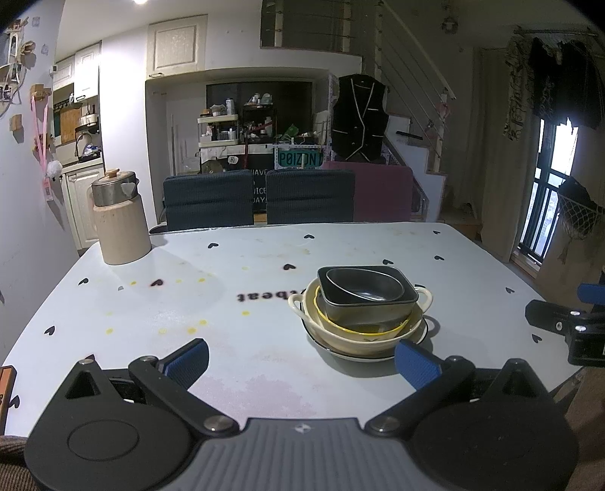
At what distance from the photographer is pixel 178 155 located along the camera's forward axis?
2.32 meters

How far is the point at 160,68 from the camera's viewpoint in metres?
1.50

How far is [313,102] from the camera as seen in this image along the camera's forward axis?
223.3cm

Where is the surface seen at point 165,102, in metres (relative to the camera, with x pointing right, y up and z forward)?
(-1.255, 1.609, 2.009)

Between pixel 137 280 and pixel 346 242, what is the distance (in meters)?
0.54

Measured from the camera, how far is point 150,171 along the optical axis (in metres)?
1.95

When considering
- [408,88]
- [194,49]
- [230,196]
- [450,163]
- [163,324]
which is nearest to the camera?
[163,324]

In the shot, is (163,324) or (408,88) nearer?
(163,324)

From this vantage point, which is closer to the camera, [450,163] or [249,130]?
[249,130]

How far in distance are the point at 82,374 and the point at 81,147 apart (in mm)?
2944

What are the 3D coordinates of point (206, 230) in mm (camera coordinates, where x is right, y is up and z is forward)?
(-285, 140, 800)

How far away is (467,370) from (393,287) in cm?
34.1

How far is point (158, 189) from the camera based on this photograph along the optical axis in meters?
2.14

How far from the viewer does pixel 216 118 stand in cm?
193.2

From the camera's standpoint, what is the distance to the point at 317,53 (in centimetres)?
164.8

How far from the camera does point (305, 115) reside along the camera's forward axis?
2.28 metres

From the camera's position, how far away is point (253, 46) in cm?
155.2

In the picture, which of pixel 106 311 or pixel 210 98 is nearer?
pixel 106 311

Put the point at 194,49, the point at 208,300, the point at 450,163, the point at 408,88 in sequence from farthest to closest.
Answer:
the point at 450,163
the point at 408,88
the point at 194,49
the point at 208,300

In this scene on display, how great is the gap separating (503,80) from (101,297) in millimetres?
3521

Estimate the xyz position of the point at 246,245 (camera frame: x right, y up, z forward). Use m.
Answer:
(-0.142, 0.082, 0.717)

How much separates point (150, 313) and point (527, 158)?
120.61 inches

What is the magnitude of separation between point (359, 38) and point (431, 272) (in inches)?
86.01
